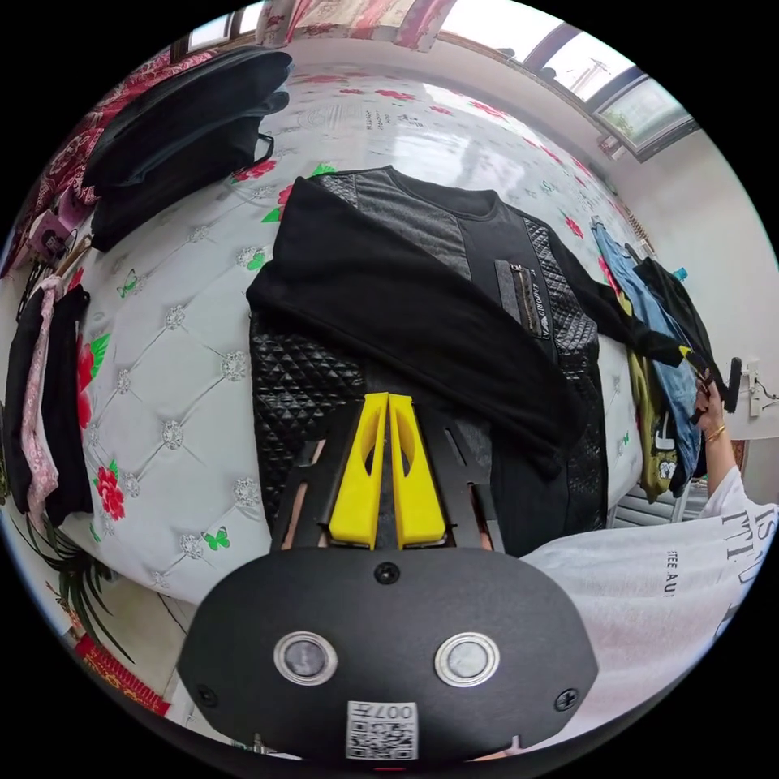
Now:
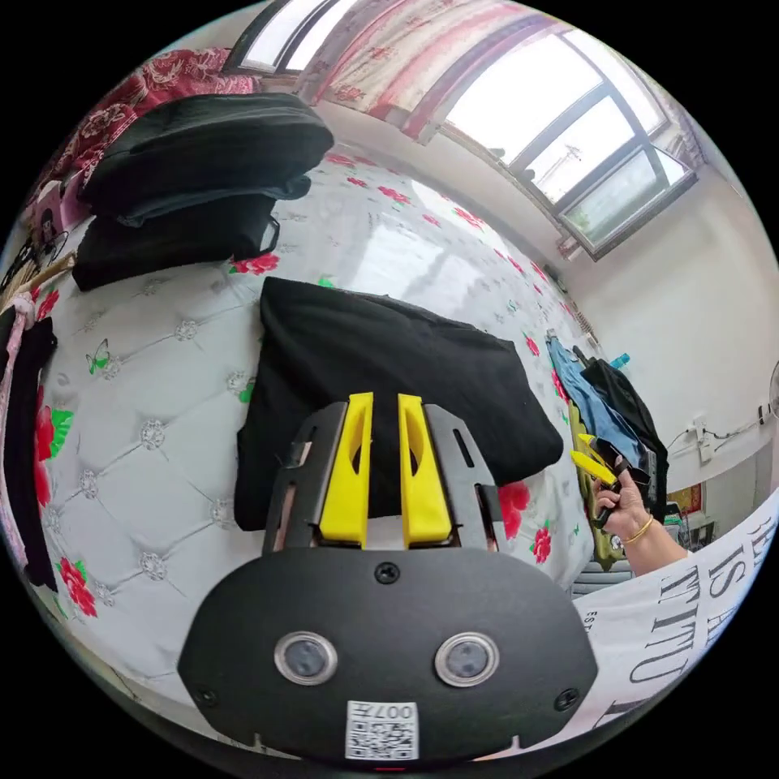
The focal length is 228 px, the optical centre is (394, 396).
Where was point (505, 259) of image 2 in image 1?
[538, 147]
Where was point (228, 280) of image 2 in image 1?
[231, 189]
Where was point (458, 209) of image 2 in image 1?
[474, 102]
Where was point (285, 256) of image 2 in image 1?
[282, 158]
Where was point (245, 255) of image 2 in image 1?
[242, 166]
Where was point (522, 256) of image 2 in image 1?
[559, 149]
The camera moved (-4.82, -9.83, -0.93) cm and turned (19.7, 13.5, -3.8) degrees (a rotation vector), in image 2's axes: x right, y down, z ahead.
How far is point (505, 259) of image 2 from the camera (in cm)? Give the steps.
Same point in image 1: (538, 147)
Lens distortion: too large to triangulate
Estimated depth ~ 97.7 cm
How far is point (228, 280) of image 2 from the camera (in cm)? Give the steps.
Same point in image 1: (231, 189)
Lens distortion: too large to triangulate
Estimated depth ~ 26.8 cm
